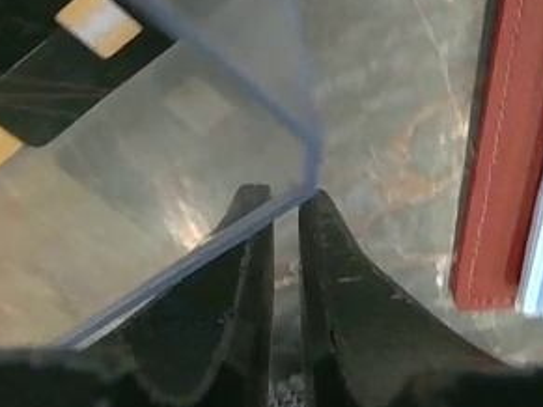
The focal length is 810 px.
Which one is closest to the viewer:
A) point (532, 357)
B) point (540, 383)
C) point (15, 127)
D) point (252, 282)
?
point (540, 383)

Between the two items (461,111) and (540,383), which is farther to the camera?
(461,111)

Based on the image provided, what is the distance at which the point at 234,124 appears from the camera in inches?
6.29

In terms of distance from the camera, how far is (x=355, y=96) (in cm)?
15.9

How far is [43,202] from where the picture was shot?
0.556ft

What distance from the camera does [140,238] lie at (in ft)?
0.591

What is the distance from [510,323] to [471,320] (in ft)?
0.036

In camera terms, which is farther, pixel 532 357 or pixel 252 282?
pixel 532 357

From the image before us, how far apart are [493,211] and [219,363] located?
0.118 metres

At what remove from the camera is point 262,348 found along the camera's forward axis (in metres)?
0.086

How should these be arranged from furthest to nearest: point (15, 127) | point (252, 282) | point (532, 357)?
point (532, 357) > point (15, 127) > point (252, 282)

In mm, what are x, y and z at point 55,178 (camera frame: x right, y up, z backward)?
(-43, 5, -165)

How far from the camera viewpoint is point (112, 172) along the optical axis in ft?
0.543

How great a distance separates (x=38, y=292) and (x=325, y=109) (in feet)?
0.265

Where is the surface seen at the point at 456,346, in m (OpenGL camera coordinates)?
(0.019, -0.014, -0.082)

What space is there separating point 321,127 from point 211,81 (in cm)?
2.6

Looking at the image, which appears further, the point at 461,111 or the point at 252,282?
the point at 461,111

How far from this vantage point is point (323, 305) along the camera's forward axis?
9.4cm

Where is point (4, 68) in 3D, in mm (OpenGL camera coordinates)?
(-47, 24, -141)

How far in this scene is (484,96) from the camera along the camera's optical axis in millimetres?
160

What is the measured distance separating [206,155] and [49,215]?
3.6 cm

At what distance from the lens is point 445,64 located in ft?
0.507

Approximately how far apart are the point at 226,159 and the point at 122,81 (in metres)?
0.029
